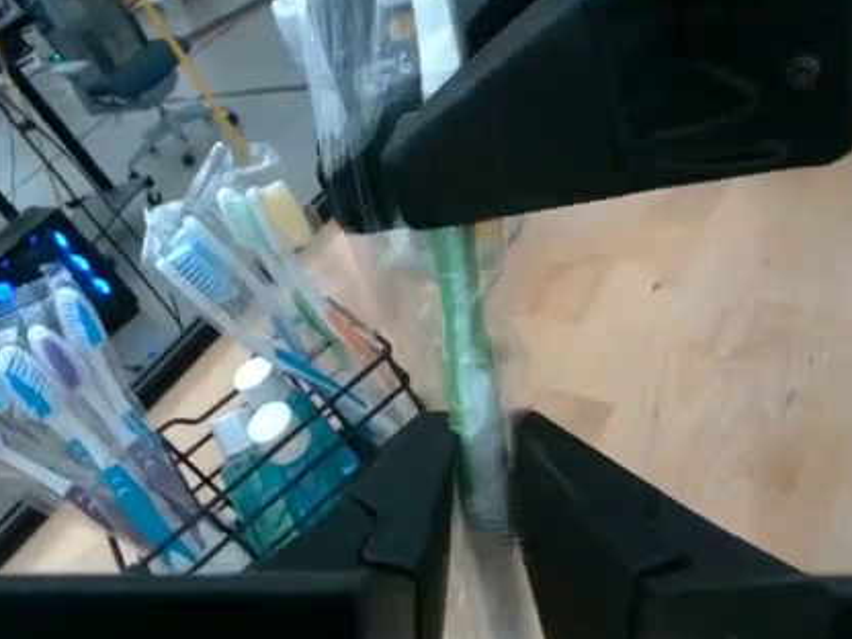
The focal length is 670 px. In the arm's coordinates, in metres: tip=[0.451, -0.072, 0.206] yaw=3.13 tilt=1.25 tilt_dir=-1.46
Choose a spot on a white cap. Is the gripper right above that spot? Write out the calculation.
White cap: pixel (271, 422)
Where the gripper would land: (476, 433)
Gap right in the image ≈ -0.120 m
Gap up in the image ≈ 0.130 m
Image right, in the arm's axes = (cos(yaw), sin(yaw)) = (cos(3.13), sin(3.13)) = (-1.000, 0.012)
Image up, in the arm's axes = (-sin(yaw), cos(yaw)) = (-0.012, -1.000)
Move = gap right * image right + gap up * image up = -0.120 * (-1.000, 0.012) + 0.130 * (-0.012, -1.000) = (0.118, -0.131) m
Target = tip + move = (0.451, -0.072) + (0.118, -0.131) = (0.569, -0.203) m
Length of the move = sqrt(0.118^2 + (-0.131)^2) = 0.176 m
Lined up (within 0.02 m)? 0.176 >= 0.02, so no
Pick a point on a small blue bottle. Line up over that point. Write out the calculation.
Small blue bottle: pixel (271, 527)
Where the gripper would land: (476, 433)
Gap right in the image ≈ -0.137 m
Gap up in the image ≈ 0.105 m (as if seen from straight overhead; perspective puts the point's pixel below the landing spot)
Image right, in the arm's axes = (cos(yaw), sin(yaw)) = (cos(3.13), sin(3.13)) = (-1.000, 0.012)
Image up, in the arm's axes = (-sin(yaw), cos(yaw)) = (-0.012, -1.000)
Move = gap right * image right + gap up * image up = -0.137 * (-1.000, 0.012) + 0.105 * (-0.012, -1.000) = (0.136, -0.107) m
Target = tip + move = (0.451, -0.072) + (0.136, -0.107) = (0.587, -0.179) m
Length of the move = sqrt(0.136^2 + (-0.107)^2) = 0.173 m
Lined up to begin with (within 0.02 m)? 0.173 >= 0.02, so no
